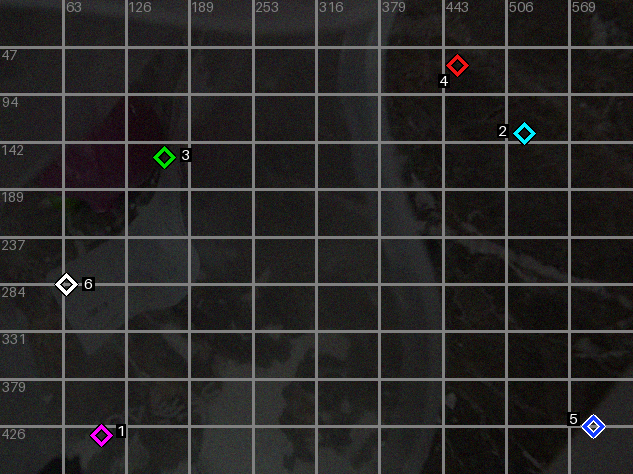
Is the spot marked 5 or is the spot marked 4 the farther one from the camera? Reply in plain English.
Out of the spot marked 5 and the spot marked 4, the one further from the camera is the spot marked 4.
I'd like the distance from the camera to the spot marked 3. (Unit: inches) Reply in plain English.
The range from the camera to the spot marked 3 is 12.2 inches.
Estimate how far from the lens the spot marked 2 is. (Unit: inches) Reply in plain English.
Along the camera's viewing axis, the spot marked 2 is 11.1 inches out.
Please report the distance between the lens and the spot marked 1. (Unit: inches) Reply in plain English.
The distance from the camera to the spot marked 1 is 11.2 inches.
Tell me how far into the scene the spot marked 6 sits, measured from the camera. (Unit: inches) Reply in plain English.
The depth of the spot marked 6 is 12.2 inches.
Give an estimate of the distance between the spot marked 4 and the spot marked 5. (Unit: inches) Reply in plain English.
Measured point to point, the spot marked 4 and the spot marked 5 are 7.9 inches apart.
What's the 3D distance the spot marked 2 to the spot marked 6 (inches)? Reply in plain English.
The distance separating the spot marked 2 and the spot marked 6 is roughly 10.4 inches.
